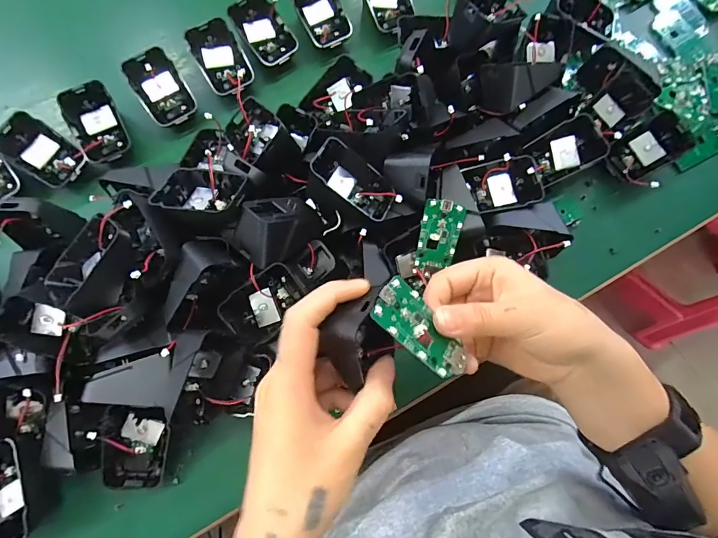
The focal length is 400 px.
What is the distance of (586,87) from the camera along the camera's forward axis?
40.6cm

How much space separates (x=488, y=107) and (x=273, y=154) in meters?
0.201

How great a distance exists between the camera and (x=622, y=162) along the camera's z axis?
1.255ft

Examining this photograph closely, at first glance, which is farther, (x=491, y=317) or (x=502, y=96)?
(x=502, y=96)

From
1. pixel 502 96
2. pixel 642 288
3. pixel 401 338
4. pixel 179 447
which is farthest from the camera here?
pixel 642 288

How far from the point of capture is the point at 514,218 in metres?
0.340

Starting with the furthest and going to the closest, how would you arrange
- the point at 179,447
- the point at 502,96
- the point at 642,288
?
the point at 642,288
the point at 502,96
the point at 179,447

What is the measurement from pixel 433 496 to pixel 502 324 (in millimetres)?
195

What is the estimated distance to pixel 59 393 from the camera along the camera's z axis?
286 mm

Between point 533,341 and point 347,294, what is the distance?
11.9cm

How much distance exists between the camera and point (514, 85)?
34.1 cm

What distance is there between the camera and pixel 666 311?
3.138ft

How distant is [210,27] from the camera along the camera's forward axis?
1.257 ft

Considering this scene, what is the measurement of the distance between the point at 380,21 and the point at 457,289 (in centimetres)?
32.0

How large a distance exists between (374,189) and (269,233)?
3.64 inches

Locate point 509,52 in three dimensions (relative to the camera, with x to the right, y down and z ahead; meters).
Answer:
(0.143, -0.206, 0.379)

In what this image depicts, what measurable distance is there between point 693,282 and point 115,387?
140.0 centimetres

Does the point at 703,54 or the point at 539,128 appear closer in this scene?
the point at 539,128

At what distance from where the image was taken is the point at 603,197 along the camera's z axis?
38.3 cm

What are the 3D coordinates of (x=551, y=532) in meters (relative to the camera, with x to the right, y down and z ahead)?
(0.115, 0.158, 0.241)

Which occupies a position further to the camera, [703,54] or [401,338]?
[703,54]

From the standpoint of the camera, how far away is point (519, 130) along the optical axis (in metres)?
0.350

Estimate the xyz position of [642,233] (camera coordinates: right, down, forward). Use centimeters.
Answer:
(27.1, -3.4, 38.4)
